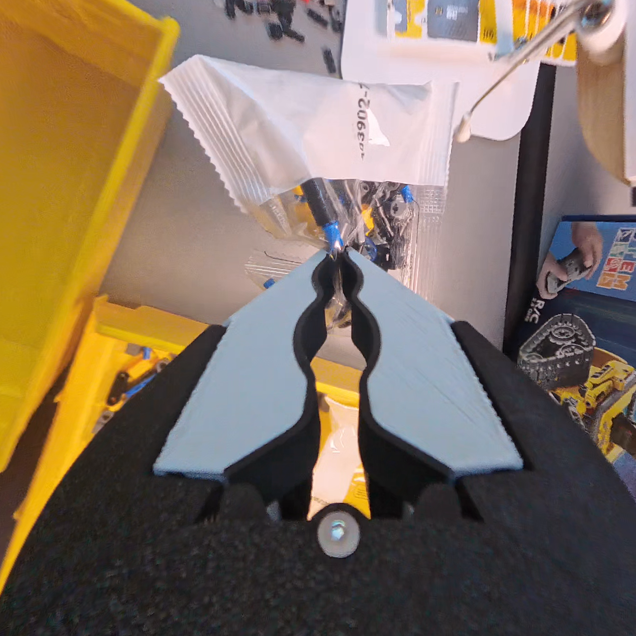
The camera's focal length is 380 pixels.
(1) Depth estimate for the spot at pixel (481, 119), please. Use mm. Number only.
Solution: 290
(2) The spot at pixel (23, 319) from the spot at pixel (390, 150), distance? Use mm. Number only.
Solution: 258
(3) Which has the larger depth value, the spot at pixel (390, 150) or the spot at pixel (10, 444)?
Solution: spot at pixel (10, 444)
(4) Say which is nearer to the lens: the spot at pixel (186, 194) or the spot at pixel (184, 599).
Solution: spot at pixel (184, 599)
(5) What's the distance from my viewpoint to the spot at pixel (23, 319)? Use mm. Number only.
Solution: 263
(6) please estimate depth for the spot at pixel (49, 395)
Use mm. Number only.
Solution: 280
